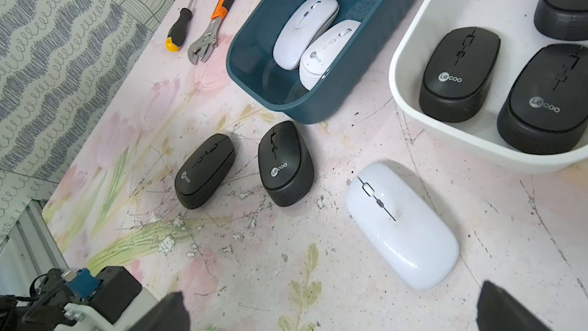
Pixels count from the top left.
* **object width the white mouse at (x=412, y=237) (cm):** 5.5
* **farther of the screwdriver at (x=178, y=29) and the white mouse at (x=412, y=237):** screwdriver
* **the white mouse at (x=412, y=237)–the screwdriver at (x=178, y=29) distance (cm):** 53.1
